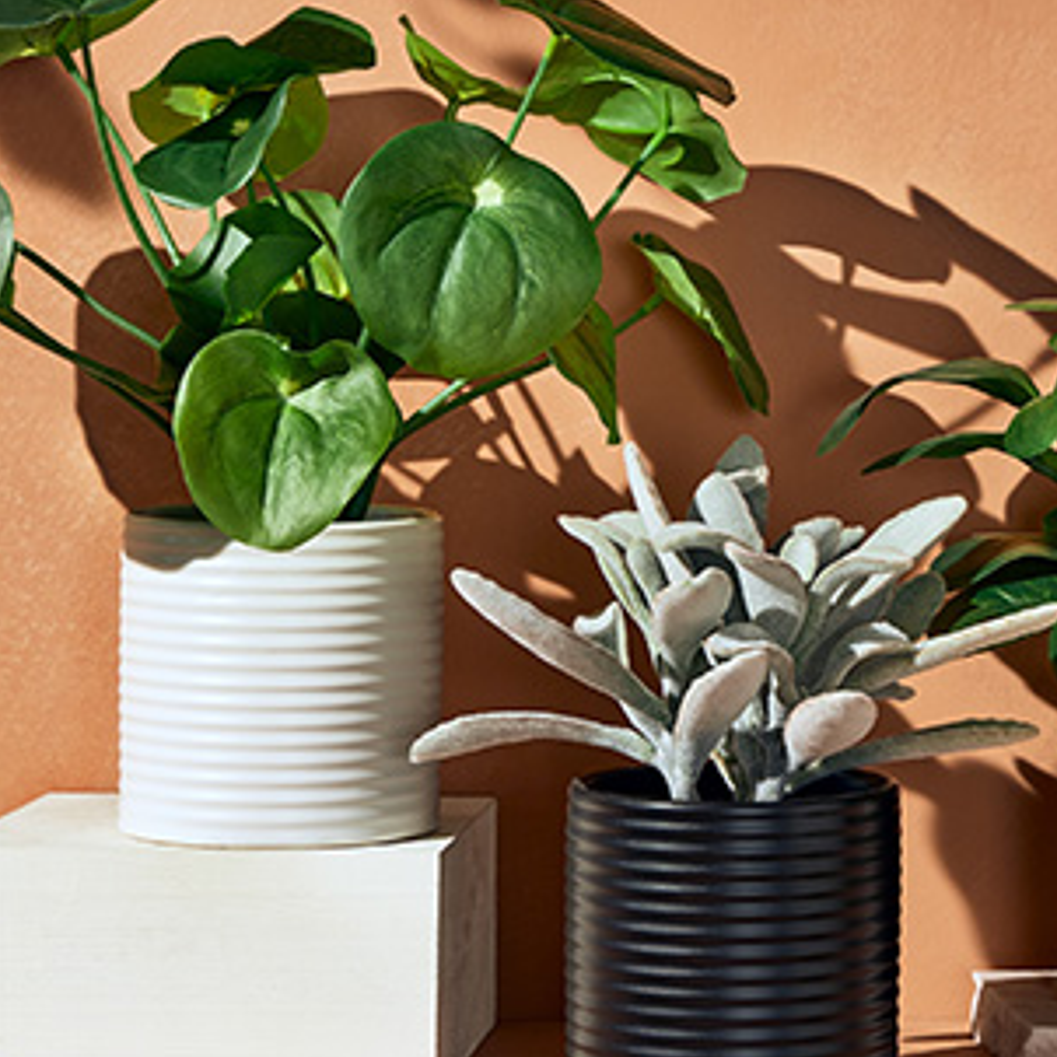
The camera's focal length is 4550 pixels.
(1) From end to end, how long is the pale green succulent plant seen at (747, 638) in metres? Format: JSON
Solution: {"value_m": 0.21}
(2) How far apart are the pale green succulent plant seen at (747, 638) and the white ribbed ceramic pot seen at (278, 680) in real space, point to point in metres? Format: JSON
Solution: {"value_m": 0.16}
